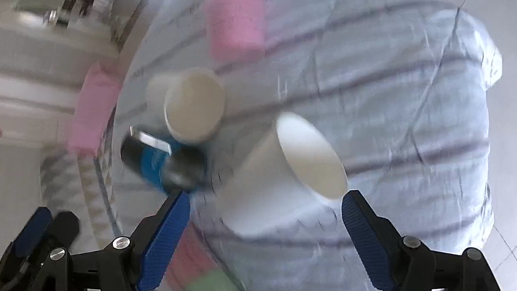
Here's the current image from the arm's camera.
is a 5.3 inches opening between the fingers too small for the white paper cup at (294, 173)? No.
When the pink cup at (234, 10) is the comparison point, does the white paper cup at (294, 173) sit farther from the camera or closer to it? Closer.
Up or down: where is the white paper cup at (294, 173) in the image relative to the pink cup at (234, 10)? Down.
